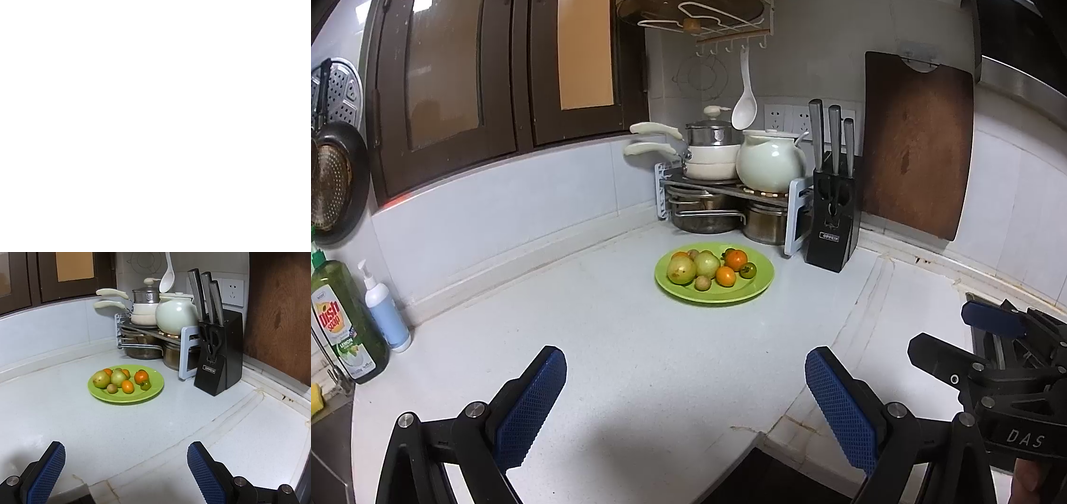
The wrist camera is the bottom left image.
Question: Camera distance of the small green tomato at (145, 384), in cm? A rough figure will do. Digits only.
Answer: 50

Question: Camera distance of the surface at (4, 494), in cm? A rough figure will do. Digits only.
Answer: 5

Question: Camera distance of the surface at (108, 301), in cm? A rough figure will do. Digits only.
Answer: 68

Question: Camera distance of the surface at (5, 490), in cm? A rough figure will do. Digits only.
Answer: 5

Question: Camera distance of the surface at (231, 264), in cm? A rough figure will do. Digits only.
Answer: 49

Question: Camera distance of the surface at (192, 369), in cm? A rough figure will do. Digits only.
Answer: 59

